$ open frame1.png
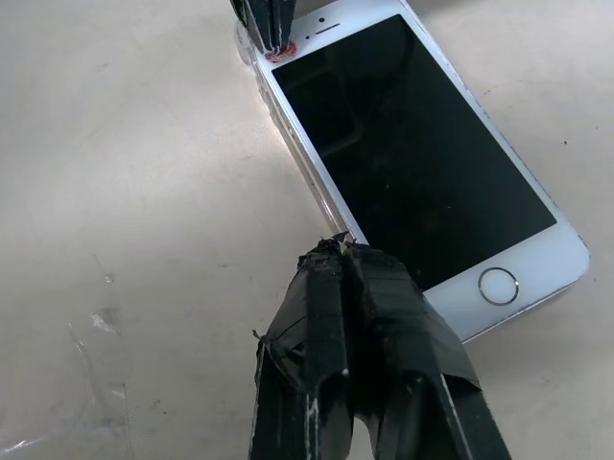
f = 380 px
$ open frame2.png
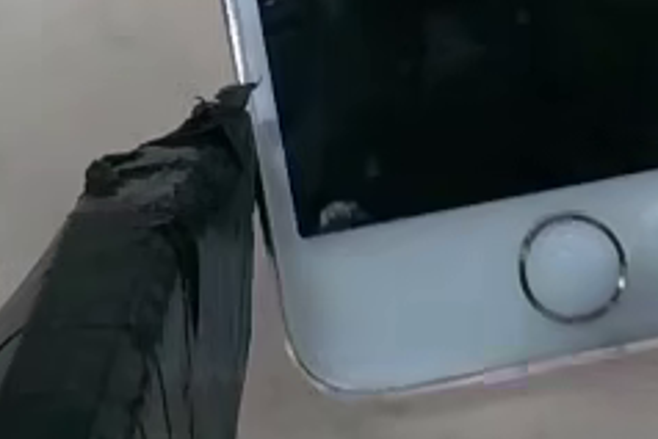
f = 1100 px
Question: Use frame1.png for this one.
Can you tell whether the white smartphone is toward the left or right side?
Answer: right

